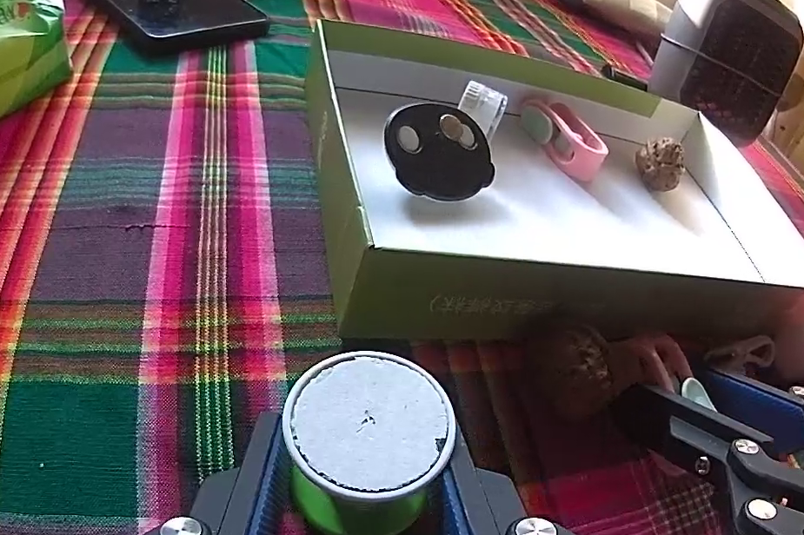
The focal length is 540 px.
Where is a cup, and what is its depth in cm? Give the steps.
Location: (368, 451)
Opposite edges: (289, 458), (456, 434)
Apparent size = sqrt((456 - 289)**2 + (458 - 434)**2) = 169 px
Actual size ~ 3.3 cm
Distance from the camera = focal length * actual size / apparent size = 540 * 3.3 / 169 = 10.5 cm
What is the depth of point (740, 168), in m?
0.241
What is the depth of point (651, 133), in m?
0.279
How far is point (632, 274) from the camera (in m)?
0.142
